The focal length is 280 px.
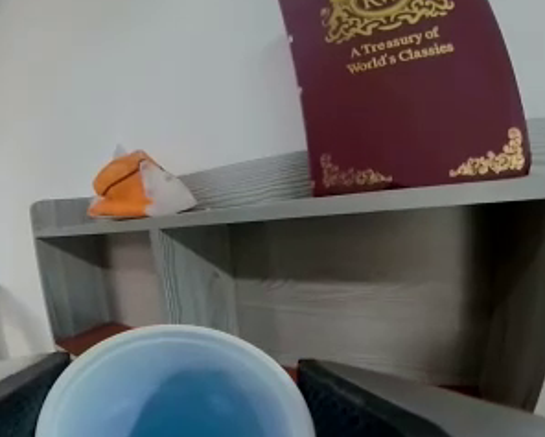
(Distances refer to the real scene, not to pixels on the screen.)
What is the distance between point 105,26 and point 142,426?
638 millimetres

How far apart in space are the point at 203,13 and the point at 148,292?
1.484 feet

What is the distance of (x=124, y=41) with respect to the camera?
1.337 ft

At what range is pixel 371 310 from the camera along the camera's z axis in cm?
30.9

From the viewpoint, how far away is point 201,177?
364mm

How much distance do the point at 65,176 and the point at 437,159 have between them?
658mm

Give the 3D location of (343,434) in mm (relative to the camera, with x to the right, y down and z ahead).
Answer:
(23, 59, 68)

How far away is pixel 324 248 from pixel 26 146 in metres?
0.834

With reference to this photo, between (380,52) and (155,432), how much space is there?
0.862 ft

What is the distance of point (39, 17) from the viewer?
0.529 meters

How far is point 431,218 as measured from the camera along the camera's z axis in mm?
282

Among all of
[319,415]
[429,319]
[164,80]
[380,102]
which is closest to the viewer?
[319,415]

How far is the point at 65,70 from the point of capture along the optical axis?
48.4 centimetres

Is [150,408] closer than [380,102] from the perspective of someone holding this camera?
Yes

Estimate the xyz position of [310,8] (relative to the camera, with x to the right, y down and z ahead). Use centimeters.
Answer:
(4.1, -17.5, 21.2)

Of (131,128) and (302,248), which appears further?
(131,128)

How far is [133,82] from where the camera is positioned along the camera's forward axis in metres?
0.406

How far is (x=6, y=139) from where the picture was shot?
656 millimetres

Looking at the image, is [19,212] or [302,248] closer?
[302,248]

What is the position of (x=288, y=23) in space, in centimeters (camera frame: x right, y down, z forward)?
(2.2, -17.0, 22.4)

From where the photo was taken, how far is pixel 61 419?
53mm

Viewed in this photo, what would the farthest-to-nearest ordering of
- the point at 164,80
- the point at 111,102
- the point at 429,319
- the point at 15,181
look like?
the point at 15,181, the point at 111,102, the point at 164,80, the point at 429,319

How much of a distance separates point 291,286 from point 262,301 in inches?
1.83
